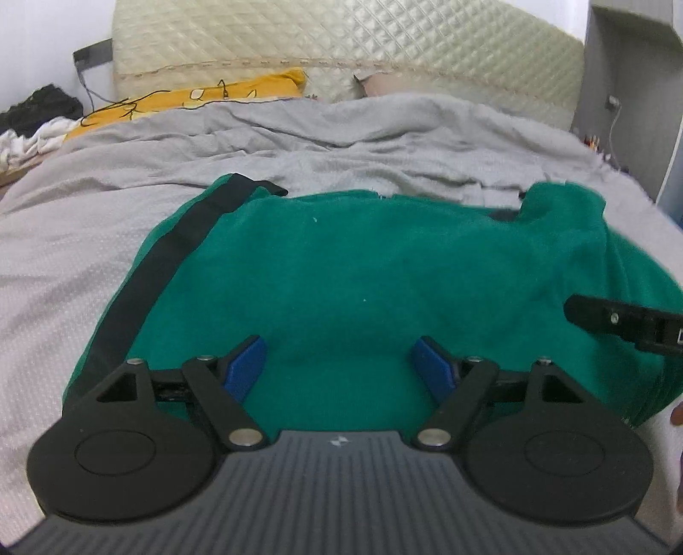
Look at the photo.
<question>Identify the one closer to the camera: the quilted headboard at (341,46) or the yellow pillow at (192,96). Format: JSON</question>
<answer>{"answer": "yellow pillow"}</answer>
